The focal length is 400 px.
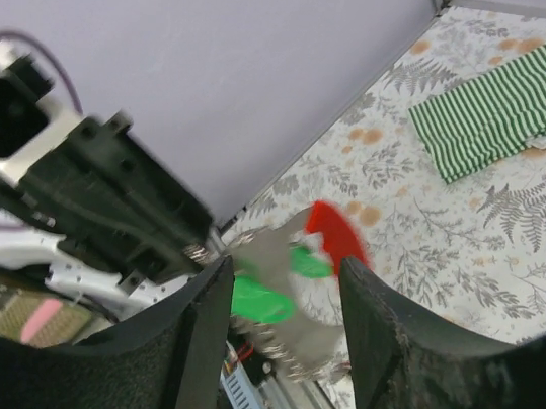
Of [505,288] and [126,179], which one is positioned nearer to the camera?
[126,179]

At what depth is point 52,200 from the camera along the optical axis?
23.5cm

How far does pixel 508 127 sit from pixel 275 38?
447 millimetres

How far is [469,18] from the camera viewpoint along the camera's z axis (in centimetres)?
78.7

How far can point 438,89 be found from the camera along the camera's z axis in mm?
728

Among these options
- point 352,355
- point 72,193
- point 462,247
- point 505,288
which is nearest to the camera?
point 352,355

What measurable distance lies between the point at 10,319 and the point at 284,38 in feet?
3.414

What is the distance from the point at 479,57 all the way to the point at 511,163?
257 millimetres

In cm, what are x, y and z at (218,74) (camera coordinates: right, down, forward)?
(-10.3, -24.5, 75.7)

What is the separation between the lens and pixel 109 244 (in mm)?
243

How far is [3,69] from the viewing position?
0.229 meters

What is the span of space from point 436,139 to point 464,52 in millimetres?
224

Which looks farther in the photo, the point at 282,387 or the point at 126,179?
the point at 282,387

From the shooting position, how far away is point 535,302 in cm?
45.3

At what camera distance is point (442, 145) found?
63.6 cm

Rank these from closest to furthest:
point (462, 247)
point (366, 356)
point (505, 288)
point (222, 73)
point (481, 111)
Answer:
point (366, 356)
point (505, 288)
point (462, 247)
point (481, 111)
point (222, 73)

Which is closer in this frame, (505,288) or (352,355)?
(352,355)

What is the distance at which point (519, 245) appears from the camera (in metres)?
0.499

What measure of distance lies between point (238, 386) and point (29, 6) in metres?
0.647

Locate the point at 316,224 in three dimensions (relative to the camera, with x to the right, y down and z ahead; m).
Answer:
(0.022, 0.010, 0.197)

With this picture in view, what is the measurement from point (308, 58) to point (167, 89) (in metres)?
0.296

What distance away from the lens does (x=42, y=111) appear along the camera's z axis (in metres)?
0.244

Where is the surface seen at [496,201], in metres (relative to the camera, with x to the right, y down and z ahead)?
(0.318, -0.004, 0.548)
